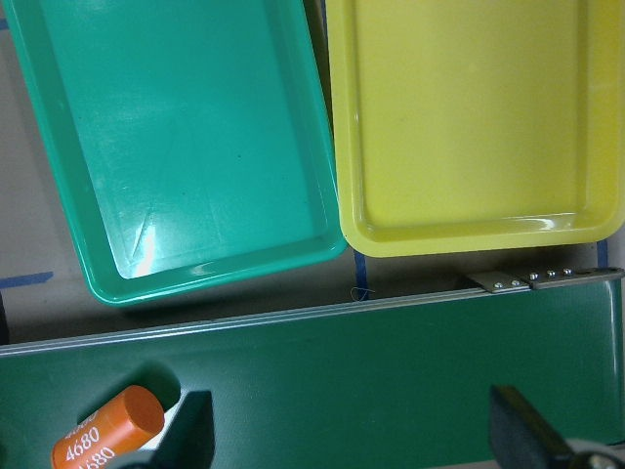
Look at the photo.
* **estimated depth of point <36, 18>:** 39.7 cm
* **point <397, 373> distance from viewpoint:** 38.5 cm
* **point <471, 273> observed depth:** 44.5 cm
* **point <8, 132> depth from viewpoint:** 42.3 cm
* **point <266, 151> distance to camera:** 42.4 cm
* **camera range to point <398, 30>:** 40.9 cm
